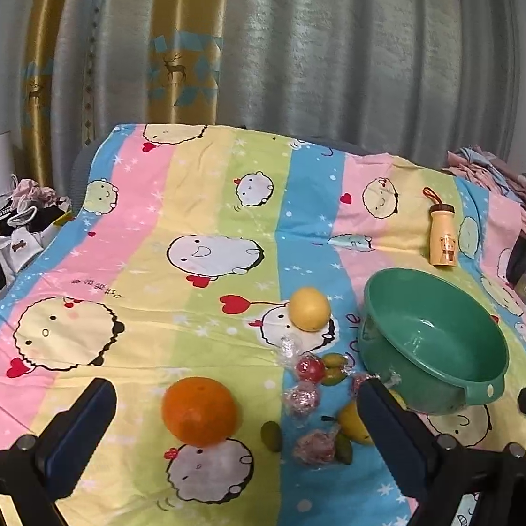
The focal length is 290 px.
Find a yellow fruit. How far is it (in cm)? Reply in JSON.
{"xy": [308, 306], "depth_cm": 34.3}
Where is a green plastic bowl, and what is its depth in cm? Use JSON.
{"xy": [422, 331], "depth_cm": 35.6}
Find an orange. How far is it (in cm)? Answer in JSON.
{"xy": [198, 407], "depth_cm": 21.7}
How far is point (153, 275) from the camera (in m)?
0.430
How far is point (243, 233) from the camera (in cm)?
58.0
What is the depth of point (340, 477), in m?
0.204
